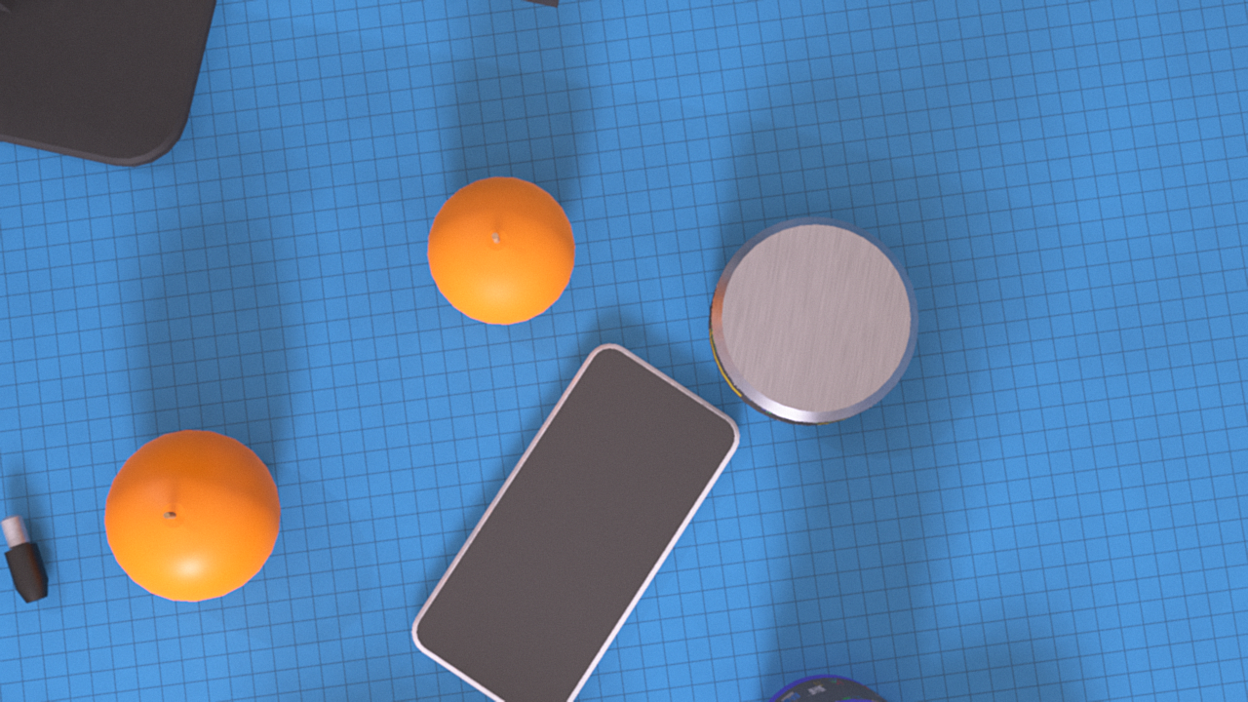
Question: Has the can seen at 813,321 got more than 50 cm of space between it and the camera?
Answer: Yes

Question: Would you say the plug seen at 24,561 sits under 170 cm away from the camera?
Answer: Yes

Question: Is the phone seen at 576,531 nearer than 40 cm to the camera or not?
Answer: No

